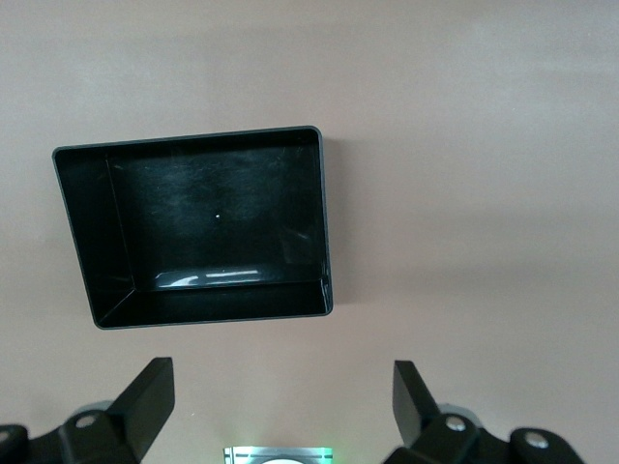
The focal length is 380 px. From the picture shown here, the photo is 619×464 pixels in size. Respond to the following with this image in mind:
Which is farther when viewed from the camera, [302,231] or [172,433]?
[172,433]

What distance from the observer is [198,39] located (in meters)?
0.49

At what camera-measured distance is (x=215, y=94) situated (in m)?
0.51

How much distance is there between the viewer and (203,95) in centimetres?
51.3

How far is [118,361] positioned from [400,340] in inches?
18.53

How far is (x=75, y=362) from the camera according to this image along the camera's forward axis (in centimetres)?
62.4

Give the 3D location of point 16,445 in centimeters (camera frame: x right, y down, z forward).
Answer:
(-7.8, 5.6, 9.8)

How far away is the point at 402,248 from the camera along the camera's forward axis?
56.6cm

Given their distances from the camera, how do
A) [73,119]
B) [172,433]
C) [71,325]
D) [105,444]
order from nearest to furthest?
[105,444], [73,119], [71,325], [172,433]

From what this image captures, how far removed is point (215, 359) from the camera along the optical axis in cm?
61.9

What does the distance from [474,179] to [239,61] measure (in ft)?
1.21

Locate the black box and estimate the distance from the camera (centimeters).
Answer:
[98,241], 49.9 centimeters

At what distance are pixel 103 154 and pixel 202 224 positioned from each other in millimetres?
158

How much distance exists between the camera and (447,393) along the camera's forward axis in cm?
63.0

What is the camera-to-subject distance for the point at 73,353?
0.62 meters

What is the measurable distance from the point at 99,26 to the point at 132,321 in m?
0.39

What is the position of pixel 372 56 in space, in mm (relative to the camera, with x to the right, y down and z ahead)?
(81, -237, 498)

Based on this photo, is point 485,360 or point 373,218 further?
point 485,360
